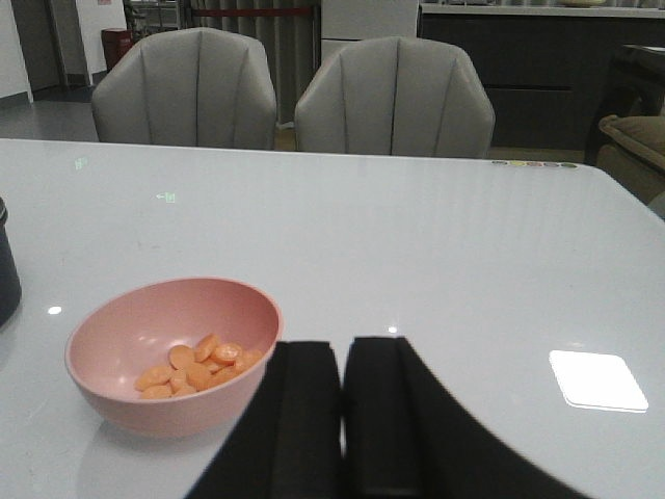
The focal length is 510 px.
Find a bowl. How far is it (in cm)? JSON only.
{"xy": [128, 335], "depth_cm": 36.9}
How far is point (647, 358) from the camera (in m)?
0.408
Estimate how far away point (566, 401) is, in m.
0.362
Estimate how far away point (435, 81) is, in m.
1.222
